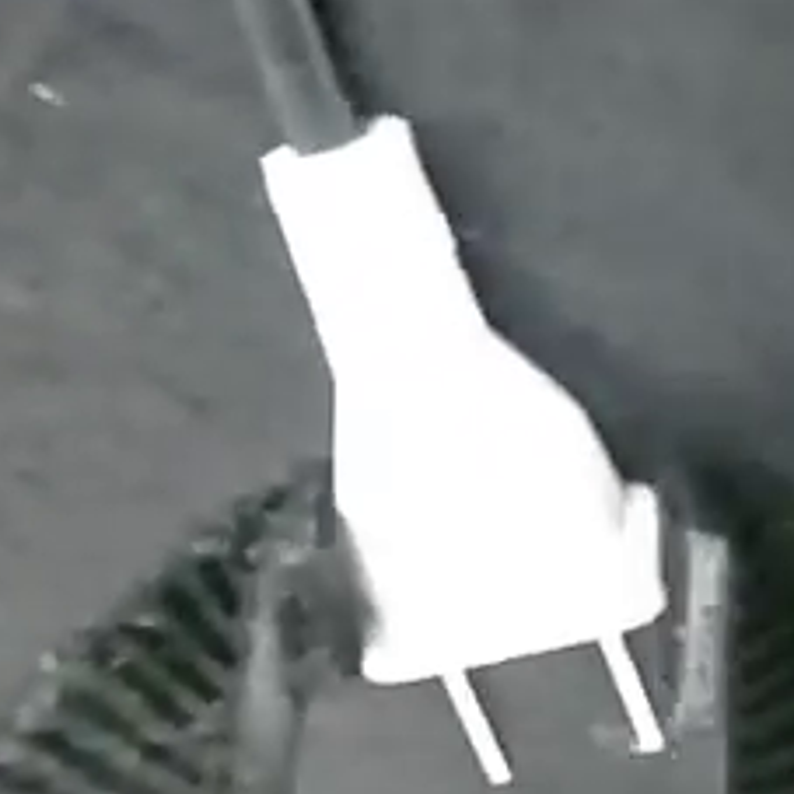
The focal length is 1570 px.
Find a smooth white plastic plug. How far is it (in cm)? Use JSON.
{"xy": [494, 519], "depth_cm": 12.0}
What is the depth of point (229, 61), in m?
0.109
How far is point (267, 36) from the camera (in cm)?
10.3
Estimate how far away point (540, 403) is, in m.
0.116
